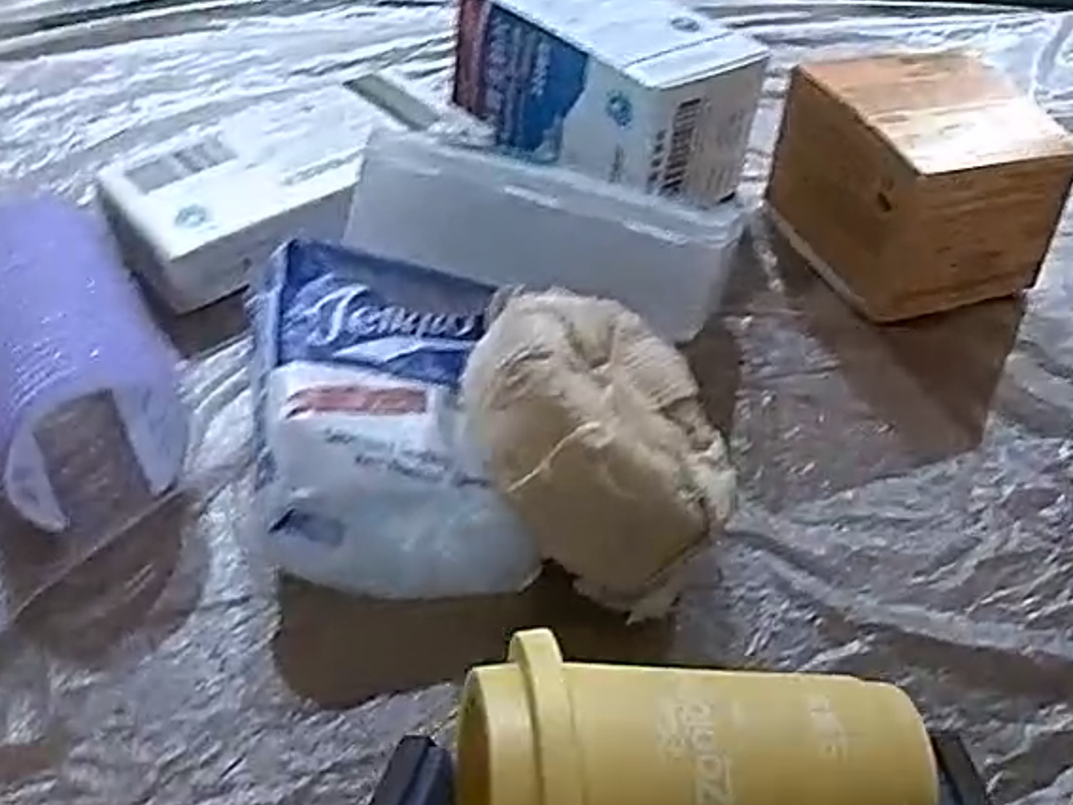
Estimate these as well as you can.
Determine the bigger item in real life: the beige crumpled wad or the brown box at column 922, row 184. The brown box.
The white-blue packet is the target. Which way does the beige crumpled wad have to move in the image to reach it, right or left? Left.
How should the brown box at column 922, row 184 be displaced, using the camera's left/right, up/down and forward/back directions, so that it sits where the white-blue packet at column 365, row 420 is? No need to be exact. 114 mm left / 60 mm down / 59 mm back.
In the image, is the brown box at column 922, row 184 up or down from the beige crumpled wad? Up.
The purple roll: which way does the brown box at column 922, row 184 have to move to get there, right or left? Left.
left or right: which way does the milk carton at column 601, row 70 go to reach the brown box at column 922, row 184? Right.
